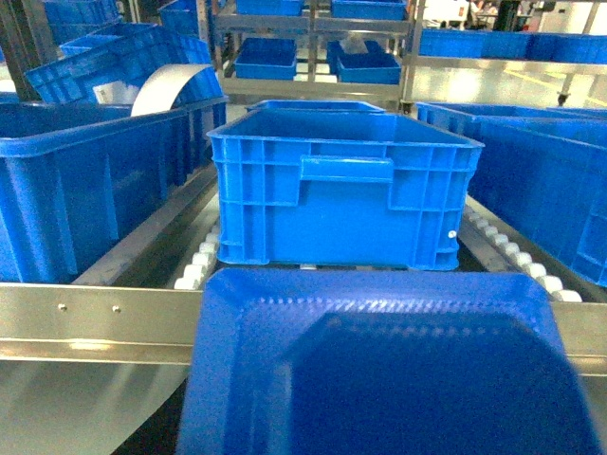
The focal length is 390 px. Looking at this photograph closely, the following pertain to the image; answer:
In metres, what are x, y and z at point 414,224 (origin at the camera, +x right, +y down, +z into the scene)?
(0.125, -0.016, 0.464)

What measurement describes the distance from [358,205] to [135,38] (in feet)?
2.144

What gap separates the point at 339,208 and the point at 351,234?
39 mm

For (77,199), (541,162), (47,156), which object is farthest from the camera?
(541,162)

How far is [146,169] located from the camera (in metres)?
0.619

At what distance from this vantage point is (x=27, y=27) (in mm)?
921

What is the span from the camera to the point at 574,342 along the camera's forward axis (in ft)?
1.417

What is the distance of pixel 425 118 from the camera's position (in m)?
1.110

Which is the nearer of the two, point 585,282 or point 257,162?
point 257,162

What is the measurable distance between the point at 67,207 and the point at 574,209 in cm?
61.0

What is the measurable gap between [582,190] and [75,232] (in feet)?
2.012

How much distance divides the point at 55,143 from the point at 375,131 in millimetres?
600

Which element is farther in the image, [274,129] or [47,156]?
[274,129]

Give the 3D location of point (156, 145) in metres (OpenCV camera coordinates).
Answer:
(-0.264, -0.157, 0.654)

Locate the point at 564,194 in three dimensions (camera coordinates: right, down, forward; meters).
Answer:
(0.340, -0.057, 0.512)

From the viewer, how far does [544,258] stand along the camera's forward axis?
0.578 metres

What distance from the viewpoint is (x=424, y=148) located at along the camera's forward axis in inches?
16.62

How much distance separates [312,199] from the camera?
45.6 cm

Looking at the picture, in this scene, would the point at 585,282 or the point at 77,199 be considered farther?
the point at 585,282

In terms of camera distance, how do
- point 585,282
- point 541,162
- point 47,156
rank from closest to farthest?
point 47,156
point 585,282
point 541,162

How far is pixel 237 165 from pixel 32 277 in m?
0.244

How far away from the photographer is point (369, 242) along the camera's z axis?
0.479m

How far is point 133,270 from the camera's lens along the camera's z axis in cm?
45.3
